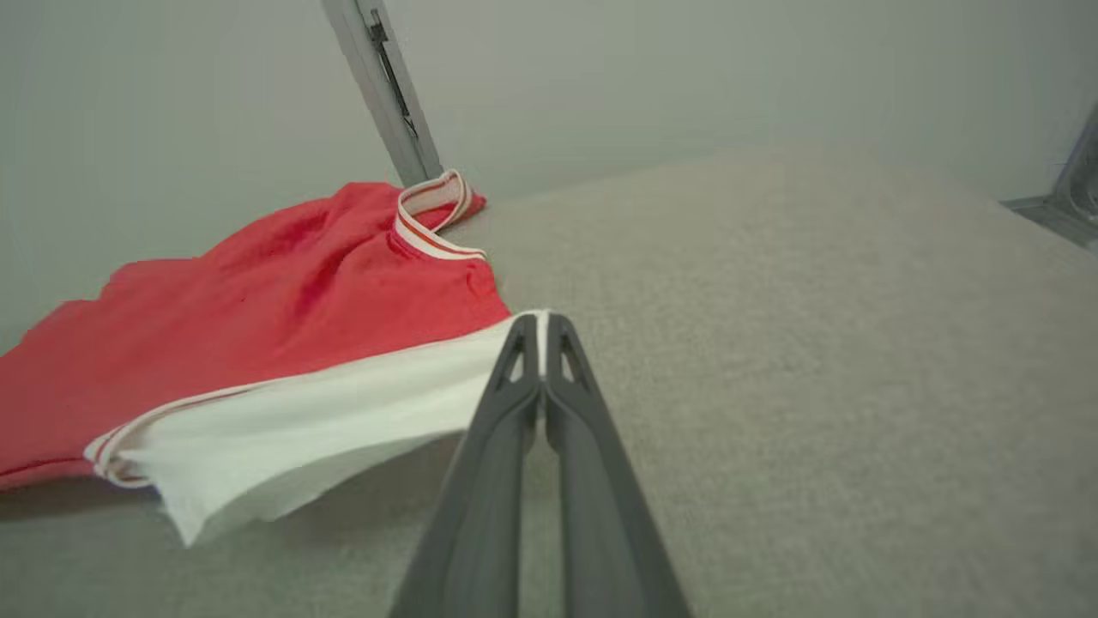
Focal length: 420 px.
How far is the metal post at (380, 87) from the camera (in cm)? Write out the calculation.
Real size ≈ 6.6 cm
Edges: (363, 95), (409, 76)
Apparent size = √((409 - 363)² + (95 - 76)²) = 50 px
Distance = focal length × real size / apparent size = 420 × 6.6 / 50 = 55.4 cm
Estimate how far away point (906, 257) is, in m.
0.200
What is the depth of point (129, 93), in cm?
51.7
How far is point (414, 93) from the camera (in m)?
0.550
